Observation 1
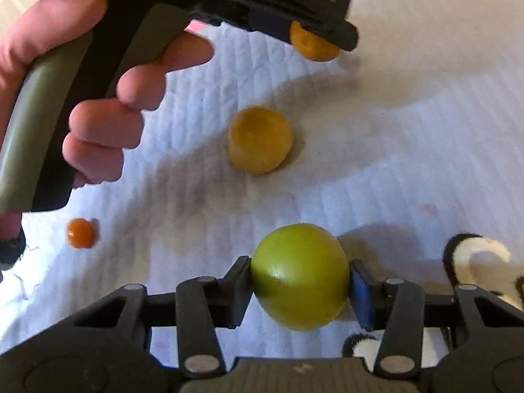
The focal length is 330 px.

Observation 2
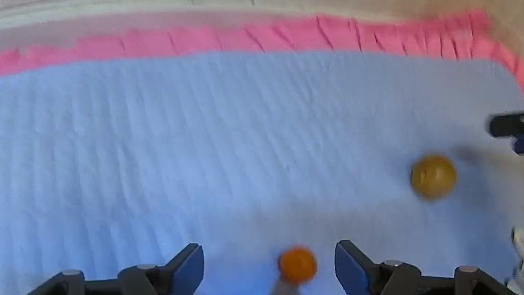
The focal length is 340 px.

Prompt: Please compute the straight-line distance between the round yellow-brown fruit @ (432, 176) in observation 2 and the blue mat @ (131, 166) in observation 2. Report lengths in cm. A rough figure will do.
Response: 25

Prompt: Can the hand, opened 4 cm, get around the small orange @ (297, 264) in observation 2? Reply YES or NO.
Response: YES.

